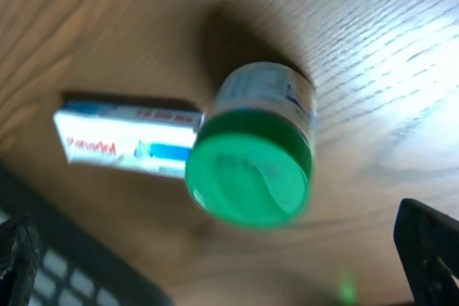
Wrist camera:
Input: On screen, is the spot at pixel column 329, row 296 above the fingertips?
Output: no
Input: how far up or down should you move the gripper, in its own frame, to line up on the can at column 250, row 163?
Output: 2.7 cm down
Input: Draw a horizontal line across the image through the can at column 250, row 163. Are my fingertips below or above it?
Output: below
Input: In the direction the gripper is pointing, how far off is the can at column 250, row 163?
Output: 7.8 cm
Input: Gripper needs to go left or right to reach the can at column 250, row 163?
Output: right
